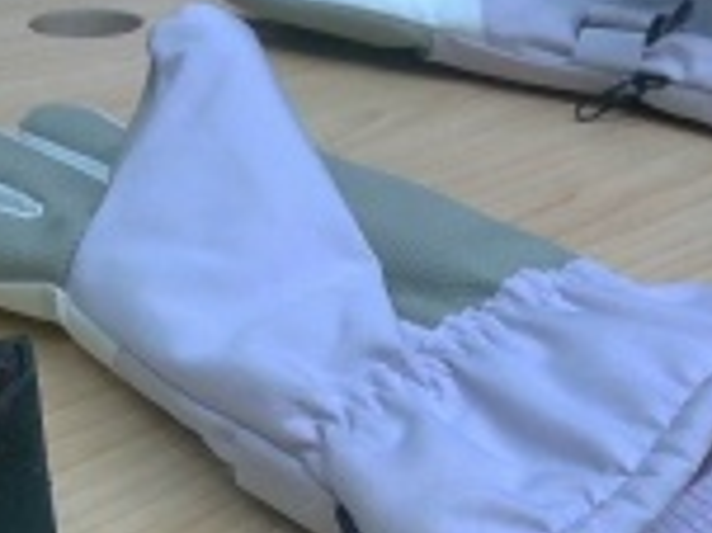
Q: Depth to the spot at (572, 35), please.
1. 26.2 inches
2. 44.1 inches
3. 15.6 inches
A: 3
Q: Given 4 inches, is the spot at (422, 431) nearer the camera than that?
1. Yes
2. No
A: 2
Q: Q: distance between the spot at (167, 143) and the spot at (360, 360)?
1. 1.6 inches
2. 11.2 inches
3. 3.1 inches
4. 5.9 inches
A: 3
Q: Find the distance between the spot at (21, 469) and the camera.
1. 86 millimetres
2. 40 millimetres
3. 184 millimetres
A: 1
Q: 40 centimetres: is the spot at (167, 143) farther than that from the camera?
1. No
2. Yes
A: 1
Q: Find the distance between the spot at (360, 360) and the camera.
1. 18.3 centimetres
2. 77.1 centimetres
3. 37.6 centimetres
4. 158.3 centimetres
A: 1
